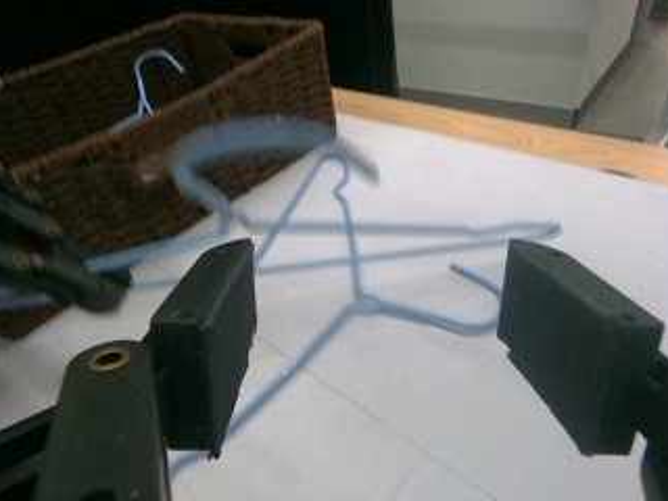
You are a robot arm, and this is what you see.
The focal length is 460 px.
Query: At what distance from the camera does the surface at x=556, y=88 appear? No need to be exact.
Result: 167 cm
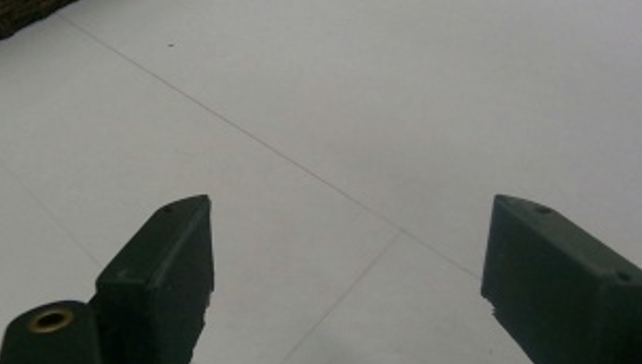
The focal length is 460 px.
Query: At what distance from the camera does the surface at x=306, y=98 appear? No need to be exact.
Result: 24 cm
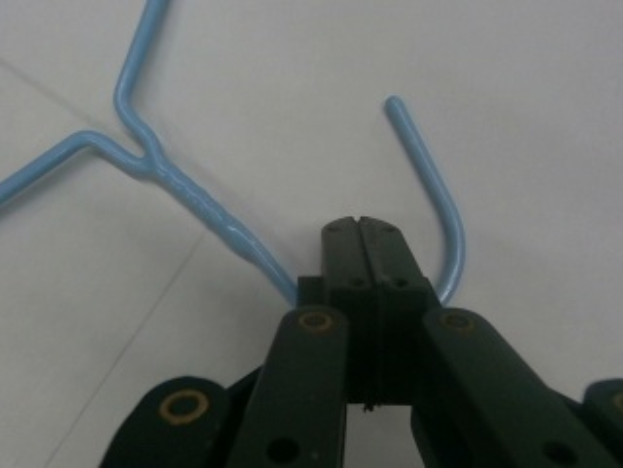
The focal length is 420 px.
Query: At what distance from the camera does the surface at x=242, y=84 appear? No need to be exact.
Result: 12 cm
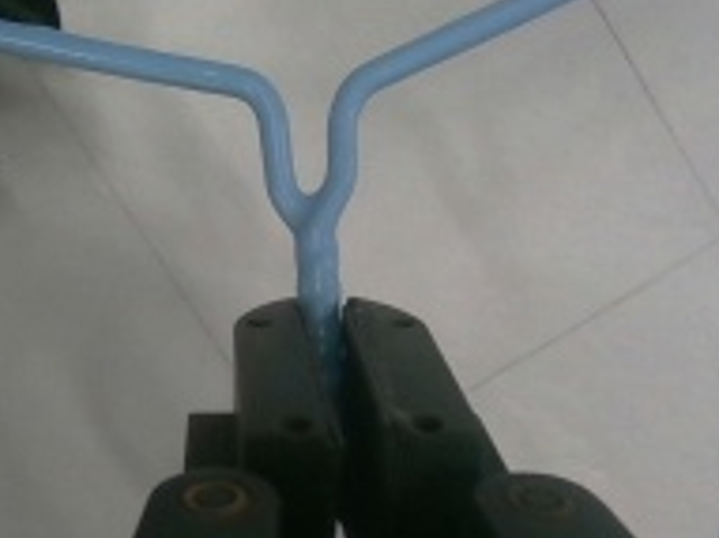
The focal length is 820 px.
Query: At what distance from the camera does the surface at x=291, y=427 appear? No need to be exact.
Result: 8 cm
